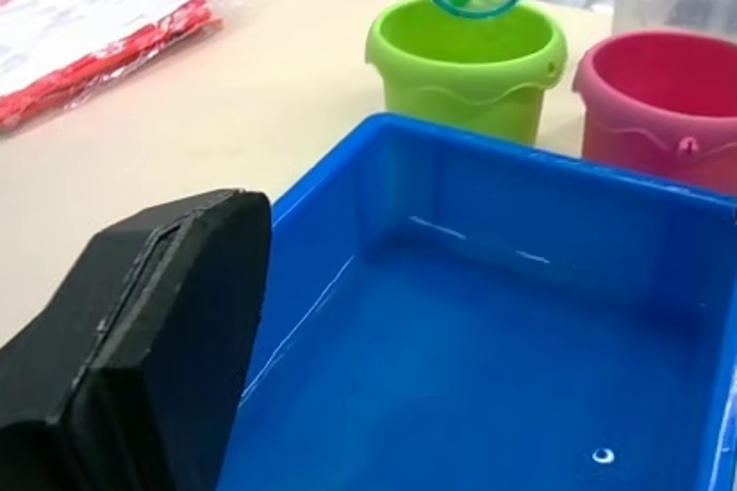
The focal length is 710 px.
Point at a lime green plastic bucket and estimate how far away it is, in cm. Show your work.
Location: (468, 74)
Edges: (368, 37), (555, 81)
Span in pixels = sqrt((555 - 368)^2 + (81 - 37)^2) = 192 px
True span ≈ 10.4 cm
Distance from the camera = focal length * true span / span in pixels = 710 * 10.4 / 192 = 38.5 cm
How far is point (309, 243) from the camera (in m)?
0.307
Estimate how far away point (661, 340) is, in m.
0.331
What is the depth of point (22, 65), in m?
0.515
